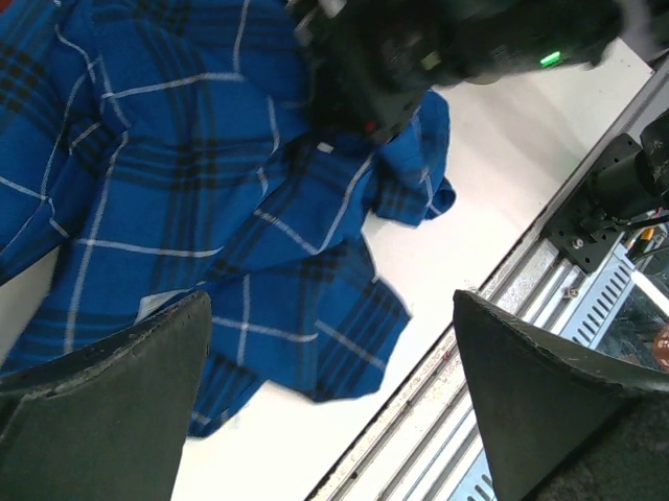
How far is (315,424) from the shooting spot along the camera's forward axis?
330 millimetres

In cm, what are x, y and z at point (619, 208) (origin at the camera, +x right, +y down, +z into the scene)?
(30.5, -4.7, 43.7)

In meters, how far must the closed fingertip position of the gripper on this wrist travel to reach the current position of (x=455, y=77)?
0.14

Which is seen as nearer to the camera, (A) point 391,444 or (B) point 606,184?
(A) point 391,444

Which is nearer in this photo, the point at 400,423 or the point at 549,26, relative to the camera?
the point at 549,26

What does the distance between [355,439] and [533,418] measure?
0.902 ft

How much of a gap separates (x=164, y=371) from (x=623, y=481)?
0.10 metres

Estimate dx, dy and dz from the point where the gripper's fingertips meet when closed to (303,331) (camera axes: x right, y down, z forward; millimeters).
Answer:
(-23, 41, 154)

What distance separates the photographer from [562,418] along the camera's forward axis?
77mm

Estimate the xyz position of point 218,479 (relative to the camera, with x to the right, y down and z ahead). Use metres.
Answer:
(-0.089, 0.171, 0.302)

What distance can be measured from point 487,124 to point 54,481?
1.607 feet

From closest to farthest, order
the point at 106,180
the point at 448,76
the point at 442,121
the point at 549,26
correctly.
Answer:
the point at 549,26, the point at 448,76, the point at 106,180, the point at 442,121

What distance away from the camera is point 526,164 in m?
0.46

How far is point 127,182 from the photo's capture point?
0.27 meters

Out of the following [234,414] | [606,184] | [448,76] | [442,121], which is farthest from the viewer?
[606,184]

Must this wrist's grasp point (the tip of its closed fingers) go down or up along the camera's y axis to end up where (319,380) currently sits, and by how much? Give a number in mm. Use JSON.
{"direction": "down", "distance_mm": 86}

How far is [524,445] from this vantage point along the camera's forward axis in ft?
0.31

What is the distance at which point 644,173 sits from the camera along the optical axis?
0.40 meters

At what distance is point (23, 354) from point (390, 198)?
0.936 ft

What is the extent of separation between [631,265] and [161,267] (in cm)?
49.2

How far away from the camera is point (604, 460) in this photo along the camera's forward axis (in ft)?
0.22

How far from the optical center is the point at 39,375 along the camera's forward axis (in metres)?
0.08

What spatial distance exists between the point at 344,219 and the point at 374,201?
0.211 ft

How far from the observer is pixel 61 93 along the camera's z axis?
297 mm

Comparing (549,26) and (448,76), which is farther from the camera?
(448,76)

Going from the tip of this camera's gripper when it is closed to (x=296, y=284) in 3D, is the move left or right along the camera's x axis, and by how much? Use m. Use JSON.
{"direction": "left", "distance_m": 0.029}

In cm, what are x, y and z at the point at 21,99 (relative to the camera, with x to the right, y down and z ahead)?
(-21.7, -10.4, 27.7)
